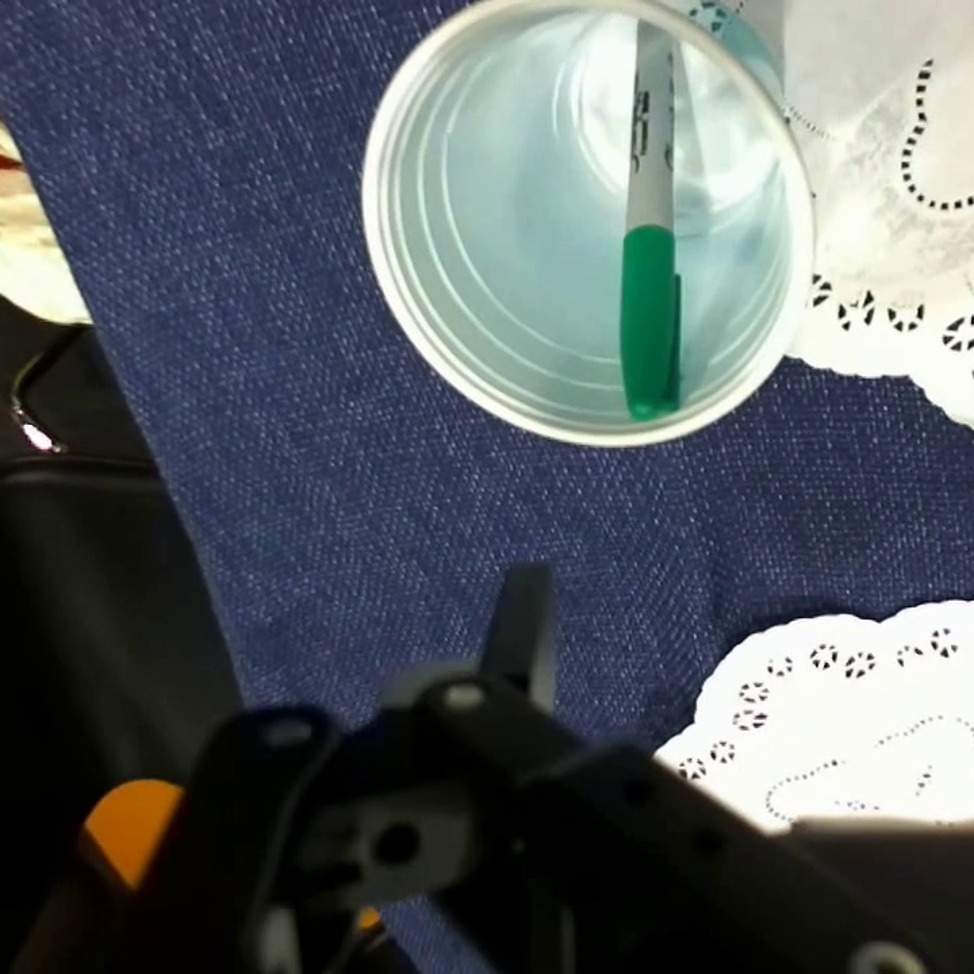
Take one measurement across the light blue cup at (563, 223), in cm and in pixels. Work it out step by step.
Physical size ≈ 9.6 cm
Edges: (364, 223), (812, 223)
Size in pixels = 812 - 364 = 448 px
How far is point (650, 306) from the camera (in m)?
0.238
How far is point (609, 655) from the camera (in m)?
0.435
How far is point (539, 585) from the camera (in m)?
0.144
